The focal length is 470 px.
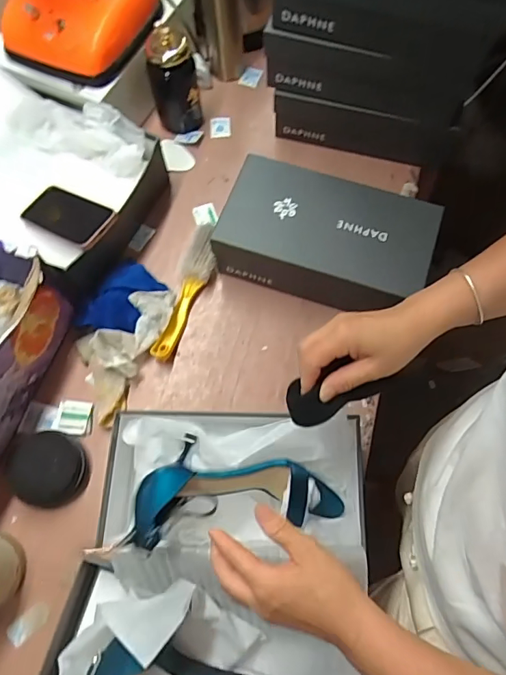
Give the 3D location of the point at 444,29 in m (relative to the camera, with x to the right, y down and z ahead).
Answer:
(0.239, -0.384, 0.579)

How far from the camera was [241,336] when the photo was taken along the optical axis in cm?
70.0

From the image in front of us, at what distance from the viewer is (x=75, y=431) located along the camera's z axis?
65.2 cm

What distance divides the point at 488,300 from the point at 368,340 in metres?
0.12

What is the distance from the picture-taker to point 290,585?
1.243ft

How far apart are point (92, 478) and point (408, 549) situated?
41.1 cm

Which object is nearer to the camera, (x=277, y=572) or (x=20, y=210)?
(x=277, y=572)

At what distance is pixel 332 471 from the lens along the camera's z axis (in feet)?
1.89

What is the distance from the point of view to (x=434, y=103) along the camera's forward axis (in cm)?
70.1

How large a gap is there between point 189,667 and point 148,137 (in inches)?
27.45

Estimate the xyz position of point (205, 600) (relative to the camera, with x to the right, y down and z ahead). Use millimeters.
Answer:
(-52, 293, 528)

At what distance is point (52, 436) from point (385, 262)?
0.50 meters

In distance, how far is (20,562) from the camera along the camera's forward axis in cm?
58.7

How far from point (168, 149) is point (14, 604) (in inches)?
27.77

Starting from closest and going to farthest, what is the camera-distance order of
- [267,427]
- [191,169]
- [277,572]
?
[277,572], [267,427], [191,169]

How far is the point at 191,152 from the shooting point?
2.685ft

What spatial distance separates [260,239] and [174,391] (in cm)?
24.5

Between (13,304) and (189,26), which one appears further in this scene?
(189,26)

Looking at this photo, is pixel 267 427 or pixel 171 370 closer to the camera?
pixel 267 427

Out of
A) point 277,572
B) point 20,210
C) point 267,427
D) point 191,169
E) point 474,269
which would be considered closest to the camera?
point 277,572

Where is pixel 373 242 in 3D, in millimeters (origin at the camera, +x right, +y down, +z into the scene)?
(167, -131, 645)

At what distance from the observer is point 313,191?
66.7 centimetres

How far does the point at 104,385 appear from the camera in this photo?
663mm
